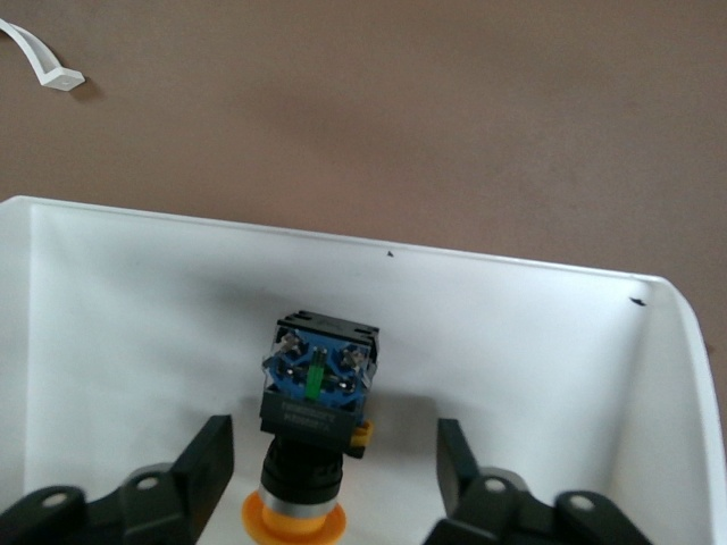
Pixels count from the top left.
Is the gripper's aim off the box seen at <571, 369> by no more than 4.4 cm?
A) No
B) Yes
A
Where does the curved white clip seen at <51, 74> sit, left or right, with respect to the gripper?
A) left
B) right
A
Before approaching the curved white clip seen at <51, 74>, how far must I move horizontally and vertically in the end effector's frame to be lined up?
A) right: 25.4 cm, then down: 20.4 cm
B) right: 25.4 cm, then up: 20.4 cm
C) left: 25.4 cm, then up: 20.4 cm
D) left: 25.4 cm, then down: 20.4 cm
C
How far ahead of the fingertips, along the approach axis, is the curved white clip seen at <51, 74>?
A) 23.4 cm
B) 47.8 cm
A
